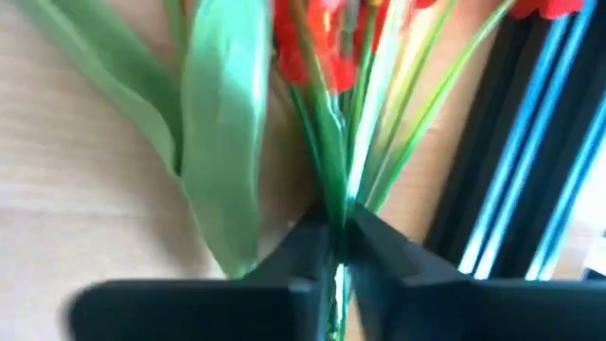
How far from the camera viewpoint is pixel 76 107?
7.5 cm

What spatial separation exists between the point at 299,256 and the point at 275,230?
0.037 metres

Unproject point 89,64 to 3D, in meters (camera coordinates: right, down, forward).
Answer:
(-0.049, -0.024, 0.070)

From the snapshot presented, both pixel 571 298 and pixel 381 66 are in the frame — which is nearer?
pixel 571 298

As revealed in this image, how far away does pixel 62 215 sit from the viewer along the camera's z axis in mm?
80

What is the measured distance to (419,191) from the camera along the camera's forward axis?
126mm

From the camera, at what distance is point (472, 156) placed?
0.412 ft

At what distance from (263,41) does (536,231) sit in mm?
148

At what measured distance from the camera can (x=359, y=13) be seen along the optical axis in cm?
8.4

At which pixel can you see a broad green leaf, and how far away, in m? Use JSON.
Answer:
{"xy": [222, 142], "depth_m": 0.076}

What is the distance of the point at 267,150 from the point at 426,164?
67 millimetres

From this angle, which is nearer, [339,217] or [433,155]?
[339,217]

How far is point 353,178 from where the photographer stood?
9.5 cm

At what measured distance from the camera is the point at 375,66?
9.0 centimetres

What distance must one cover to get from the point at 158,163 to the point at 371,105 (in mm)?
64

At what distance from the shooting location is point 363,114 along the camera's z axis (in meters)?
0.092

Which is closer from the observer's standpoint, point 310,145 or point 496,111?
point 310,145

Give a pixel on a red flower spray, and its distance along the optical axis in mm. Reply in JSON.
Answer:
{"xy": [326, 38], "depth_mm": 82}

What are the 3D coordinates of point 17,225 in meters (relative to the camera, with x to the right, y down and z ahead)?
(-0.072, 0.014, 0.076)
